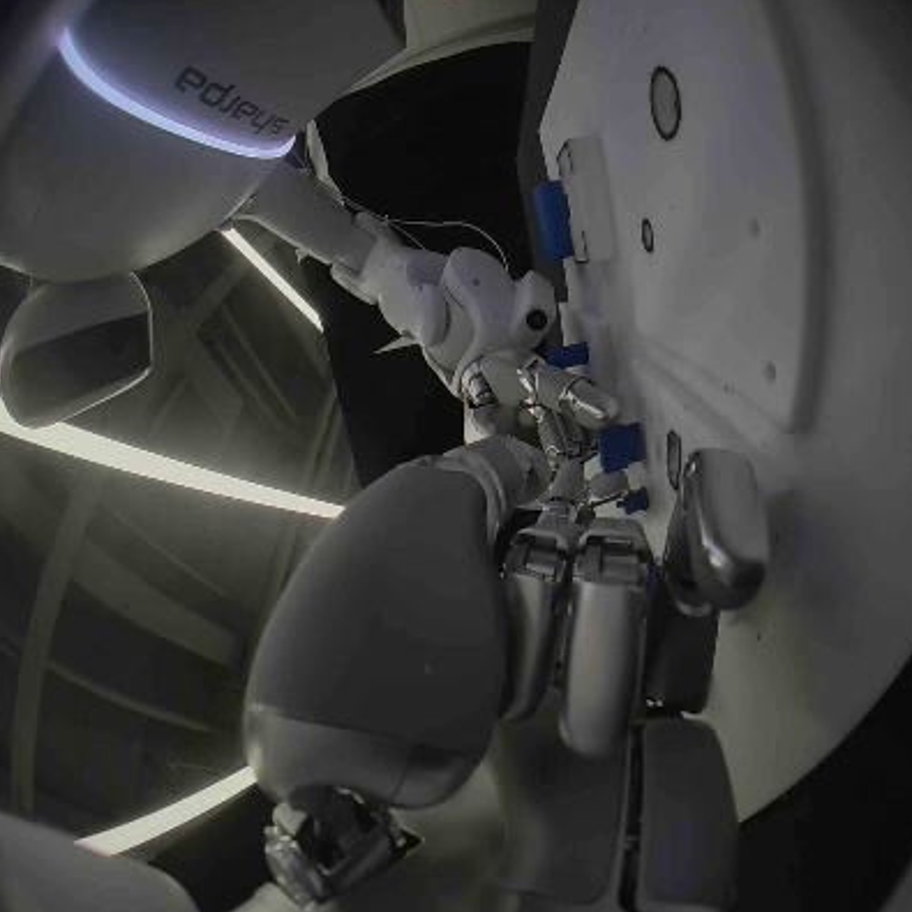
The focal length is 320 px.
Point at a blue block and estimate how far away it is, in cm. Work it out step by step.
Location: (552, 211)
Edges: (546, 184), (561, 259)
Span in the image = sqrt((561 - 546)^2 + (259 - 184)^2) = 76 px
Actual span: about 5.2 cm
Depth = focal length * actual span / span in the image = 320 * 5.2 / 76 = 21.9 cm
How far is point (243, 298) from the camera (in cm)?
200.8
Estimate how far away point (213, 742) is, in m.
1.715
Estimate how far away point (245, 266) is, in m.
1.757
